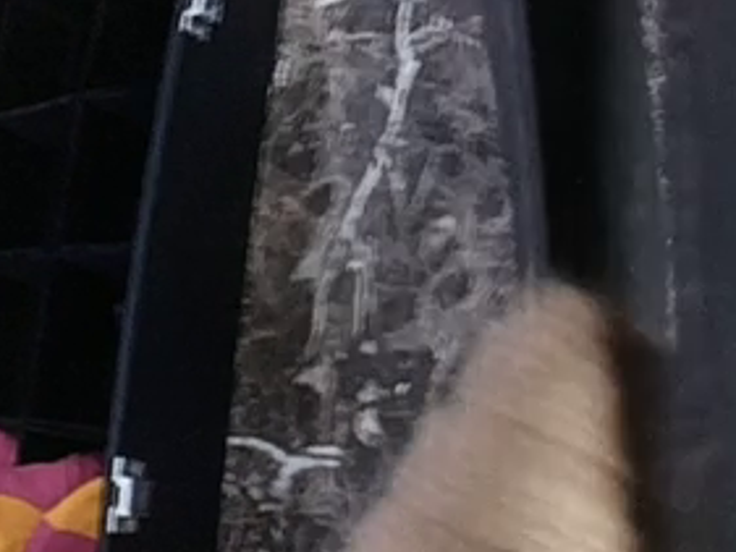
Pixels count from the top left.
Query: Work out how far the surface at (360, 262) is from the camera's viewpoint. No need to be exact.
Result: 16 inches, roughly.
Query: Give me the depth of the surface at (483, 85). No need to be exact.
Result: It's about 16 inches away.
Query: Where along the depth axis is the surface at (66, 108), counting from the camera? No need to be exact.
Result: About 18 inches from the camera.
Query: Is the surface at (210, 121) out past 10 inches from the camera? Reply YES or NO.
Result: YES
Query: Give me the range from the camera to the surface at (326, 32). No need to be exact.
Result: 18 inches from the camera.
Query: Along the viewing direction, how far away is the surface at (3, 338)? No need to be exact.
Result: 18 inches or so.
Query: Compute the depth of the surface at (239, 189) in camera coordinates. No need to be exact.
Result: I'd estimate 17 inches.
Query: What distance is there between the surface at (326, 32) and the surface at (66, 108)? No need to be exact.
Result: Looks like 6 inches.
